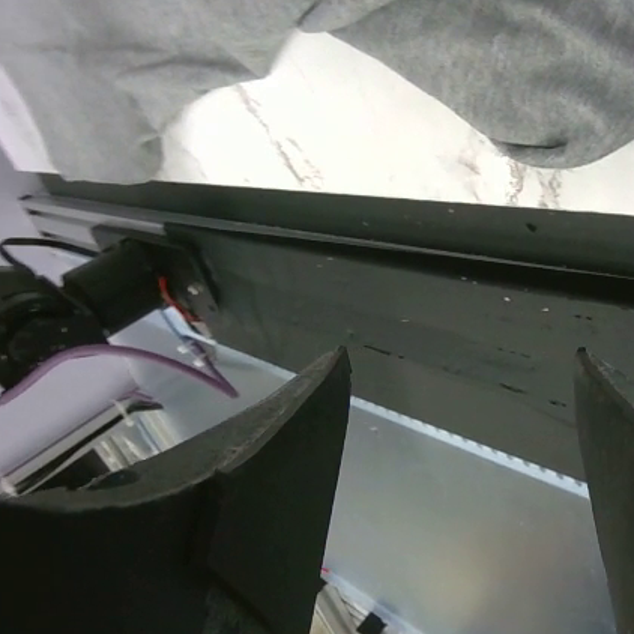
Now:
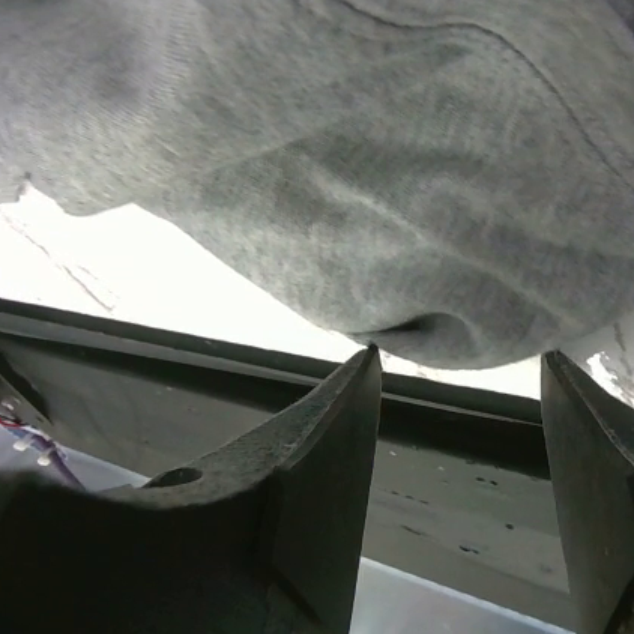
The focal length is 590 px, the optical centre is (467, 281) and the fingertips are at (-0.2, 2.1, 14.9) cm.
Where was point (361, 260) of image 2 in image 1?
[522, 73]
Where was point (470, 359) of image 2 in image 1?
[598, 144]
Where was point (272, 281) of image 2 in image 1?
[457, 92]
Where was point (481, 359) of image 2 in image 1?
[605, 141]
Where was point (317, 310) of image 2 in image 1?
[484, 116]
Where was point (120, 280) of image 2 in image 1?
[320, 149]
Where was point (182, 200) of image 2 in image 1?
[405, 31]
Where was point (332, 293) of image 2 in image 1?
[497, 102]
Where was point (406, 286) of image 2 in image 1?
[551, 88]
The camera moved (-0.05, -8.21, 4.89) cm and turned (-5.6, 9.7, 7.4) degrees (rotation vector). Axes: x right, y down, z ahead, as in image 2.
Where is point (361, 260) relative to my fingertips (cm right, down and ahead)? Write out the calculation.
Same point in image 1: (522, 73)
Lens distortion: small
Without the rotation = (522, 73) rotated by (5.6, -9.7, -7.4) degrees = (390, 6)
Disparity in y = 6 - 260 = -254 px
Pixels from centre = 6 - 281 = -275 px
Depth = (focal length * move down - pixels from centre * move ahead) / disparity = (590 * (-8.21) - (-275) * 4.89) / (-254) = (-4843.9 - (-1344.75)) / (-254) = -3499.15 / (-254) = 13.8 cm
Right of the camera = (x - centre x) * depth / focal length = (361 - 467) * 13.8 / 590 = -2.5 cm
Down from the camera = (y - centre y) * depth / focal length = (260 - 281) * 13.8 / 590 = -0.5 cm
From the fingertips = (right, down, depth) - fingertips = (-2.5, -0.5, 13.8) - (-0.2, 2.1, 14.9) = (-2.3, -2.6, -1.1) cm
Between the fingers? no
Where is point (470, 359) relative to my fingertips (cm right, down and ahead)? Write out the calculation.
Same point in image 1: (598, 144)
Lens distortion: small
Without the rotation = (598, 144) rotated by (5.6, -9.7, -7.4) degrees = (476, 76)
Disparity in y = 76 - 359 = -283 px
Pixels from centre = 76 - 281 = -205 px
Depth = (focal length * move down - pixels from centre * move ahead) / disparity = (590 * (-8.21) - (-205) * 4.89) / (-283) = (-4843.9 - (-1002.45)) / (-283) = -3841.45 / (-283) = 13.6 cm
Right of the camera = (x - centre x) * depth / focal length = (470 - 467) * 13.6 / 590 = 0.1 cm
Down from the camera = (y - centre y) * depth / focal length = (359 - 281) * 13.6 / 590 = 1.8 cm
From the fingertips = (right, down, depth) - fingertips = (0.1, 1.8, 13.6) - (-0.2, 2.1, 14.9) = (0.3, -0.3, -1.3) cm
Between the fingers? maybe
